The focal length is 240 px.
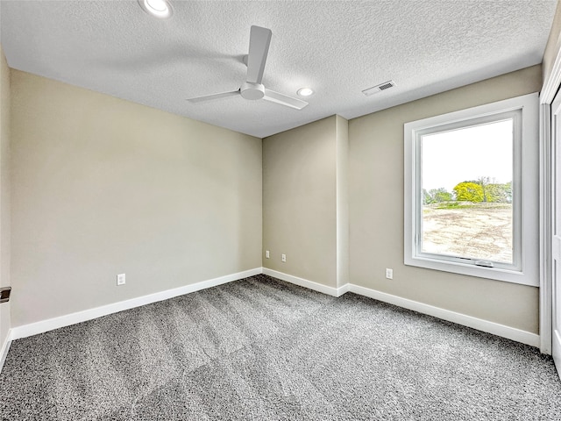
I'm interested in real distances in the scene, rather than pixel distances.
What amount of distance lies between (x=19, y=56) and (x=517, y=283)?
4633 mm

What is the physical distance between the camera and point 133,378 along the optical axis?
168 cm

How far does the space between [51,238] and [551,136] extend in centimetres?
442

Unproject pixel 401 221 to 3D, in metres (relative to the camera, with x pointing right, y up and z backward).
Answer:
(1.44, -0.13, -2.87)

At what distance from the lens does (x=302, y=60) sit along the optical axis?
2014 millimetres

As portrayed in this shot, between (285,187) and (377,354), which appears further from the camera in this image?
(285,187)

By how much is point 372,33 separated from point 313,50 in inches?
17.2

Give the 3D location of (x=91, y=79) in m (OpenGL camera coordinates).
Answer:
(-1.81, 1.25, -2.29)

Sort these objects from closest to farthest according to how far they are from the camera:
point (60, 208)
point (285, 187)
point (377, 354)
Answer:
point (377, 354) < point (60, 208) < point (285, 187)

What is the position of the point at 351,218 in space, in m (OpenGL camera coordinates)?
(0.99, -0.12, -3.34)

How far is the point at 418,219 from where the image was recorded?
2805 millimetres

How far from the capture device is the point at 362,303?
297 cm

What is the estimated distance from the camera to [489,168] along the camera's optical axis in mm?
2322

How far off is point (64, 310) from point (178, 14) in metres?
2.82

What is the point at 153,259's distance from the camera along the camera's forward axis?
2.97m

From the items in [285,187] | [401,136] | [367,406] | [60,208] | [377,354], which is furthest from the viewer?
[285,187]

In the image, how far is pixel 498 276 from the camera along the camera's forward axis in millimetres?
2211

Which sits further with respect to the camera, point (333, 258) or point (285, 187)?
point (285, 187)

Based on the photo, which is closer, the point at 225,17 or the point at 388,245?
the point at 225,17

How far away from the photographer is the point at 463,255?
250 centimetres

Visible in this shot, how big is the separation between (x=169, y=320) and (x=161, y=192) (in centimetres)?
152

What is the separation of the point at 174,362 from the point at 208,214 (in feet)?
6.65

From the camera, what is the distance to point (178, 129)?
320cm
